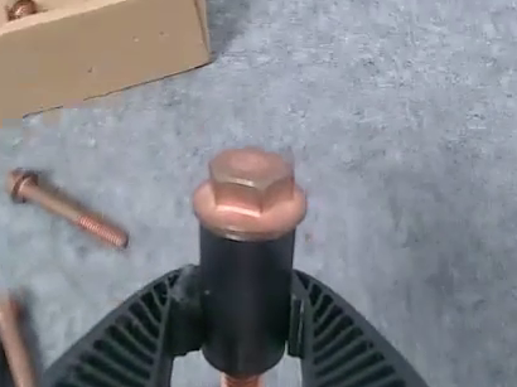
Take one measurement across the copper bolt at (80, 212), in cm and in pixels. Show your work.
Actual size ≈ 7.0 cm
Opposite edges: (7, 179), (125, 232)
Size in the image = √((125 − 7)² + (232 − 179)²) = 129 px
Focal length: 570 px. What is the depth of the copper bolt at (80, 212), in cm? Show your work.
Depth = focal length × actual size / size in the image = 570 × 7.0 / 129 = 30.9 cm
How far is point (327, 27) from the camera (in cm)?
35.9
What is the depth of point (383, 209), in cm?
30.3
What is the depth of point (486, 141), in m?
0.318
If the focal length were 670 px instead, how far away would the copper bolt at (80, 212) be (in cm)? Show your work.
Depth = focal length × actual size / size in the image = 670 × 7.0 / 129 = 36.4 cm
